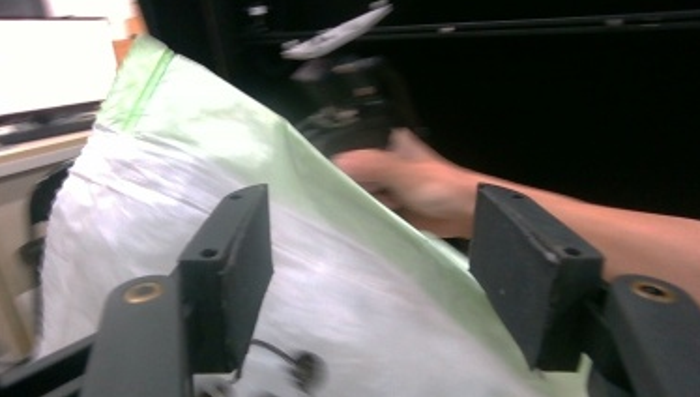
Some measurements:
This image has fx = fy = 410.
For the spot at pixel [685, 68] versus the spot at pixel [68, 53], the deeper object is the spot at pixel [68, 53].
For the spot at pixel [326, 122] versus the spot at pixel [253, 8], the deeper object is the spot at pixel [253, 8].
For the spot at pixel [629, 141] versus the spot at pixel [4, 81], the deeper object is the spot at pixel [4, 81].
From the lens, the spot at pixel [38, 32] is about 4.9ft away.
